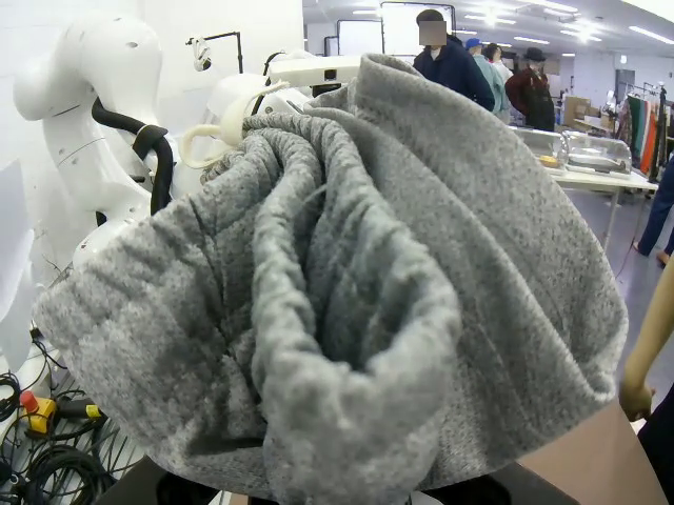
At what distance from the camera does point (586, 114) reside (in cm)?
446.5

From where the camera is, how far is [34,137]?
2.053m

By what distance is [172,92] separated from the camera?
7.265ft

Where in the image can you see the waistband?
(348, 317)

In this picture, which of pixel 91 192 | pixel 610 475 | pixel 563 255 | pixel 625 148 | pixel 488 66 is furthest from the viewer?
pixel 488 66

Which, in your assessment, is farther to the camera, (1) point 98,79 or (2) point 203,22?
(2) point 203,22

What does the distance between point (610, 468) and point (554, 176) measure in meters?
1.530

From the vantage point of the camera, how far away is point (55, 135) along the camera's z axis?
520 mm

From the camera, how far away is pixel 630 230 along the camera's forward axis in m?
2.876

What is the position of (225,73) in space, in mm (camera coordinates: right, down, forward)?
(-720, -1216, 2184)

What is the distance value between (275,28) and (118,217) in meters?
3.492

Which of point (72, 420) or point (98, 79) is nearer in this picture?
point (98, 79)

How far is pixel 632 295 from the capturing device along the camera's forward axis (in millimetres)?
2055

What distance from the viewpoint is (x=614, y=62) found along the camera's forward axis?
406.0 cm

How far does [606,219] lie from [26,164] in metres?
4.928

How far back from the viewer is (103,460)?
22.27 inches

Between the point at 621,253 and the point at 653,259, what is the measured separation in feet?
1.072

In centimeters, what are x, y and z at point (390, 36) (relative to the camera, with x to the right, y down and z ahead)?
(59.6, -255.4, 377.6)
